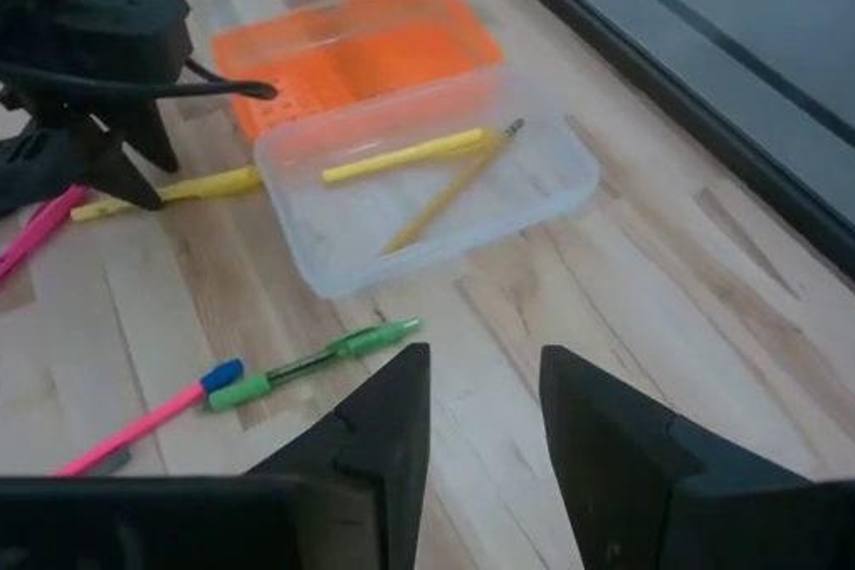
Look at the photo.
If the photo were a map with north at the top, would the green pen near (375,337) be north of the yellow pencil near (409,234)?
No.
With scissors working up from the picture's bottom, which of the yellow pen near (241,180) or the green pen near (375,337) do they reach first?
The green pen.
A person stands opposite the camera, facing it. Is 'reach left from the yellow pencil near (409,234)' the right advice for getting the yellow pen near (241,180)?
No.
Which way should a virtual pan shift the view, right or left, so that the yellow pen near (241,180) drifts toward the edge?
Right.
For a vector drawn from the pink pencil near (51,217) to the yellow pencil near (409,234) in image coordinates, does its horizontal component point right or left?
Right.
From the camera's view, can you rule out the pink pencil near (51,217) being to the left of the green pen near (375,337)?
No.
